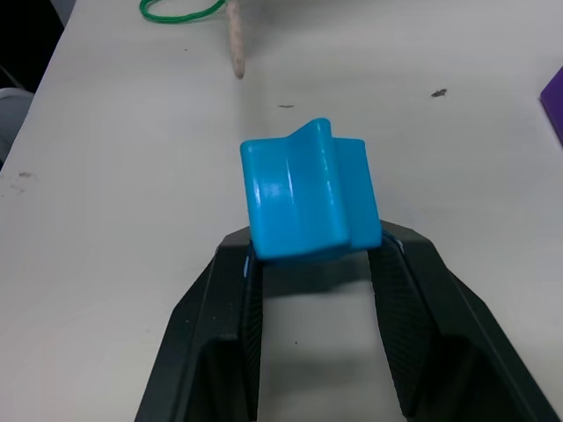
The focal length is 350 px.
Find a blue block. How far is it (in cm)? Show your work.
Location: (308, 180)
Endpoints: (247, 203), (369, 178)
Apparent size = sqrt((369 - 247)^2 + (203 - 178)^2) = 125 px
True size: about 3.0 cm
Distance from the camera = focal length * true size / apparent size = 350 * 3.0 / 125 = 8.4 cm
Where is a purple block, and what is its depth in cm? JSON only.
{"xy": [548, 100], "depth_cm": 12.1}
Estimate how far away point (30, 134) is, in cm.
12.6
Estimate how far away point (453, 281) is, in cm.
6.5
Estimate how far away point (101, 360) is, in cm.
8.6
